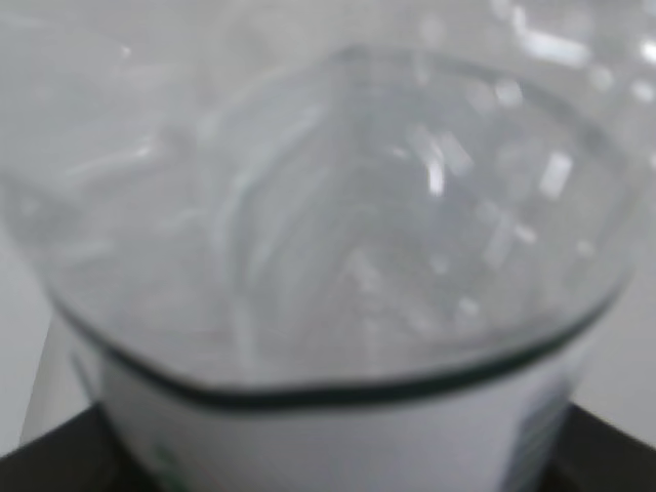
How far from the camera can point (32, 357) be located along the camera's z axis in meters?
0.359

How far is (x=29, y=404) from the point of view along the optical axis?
1.171ft
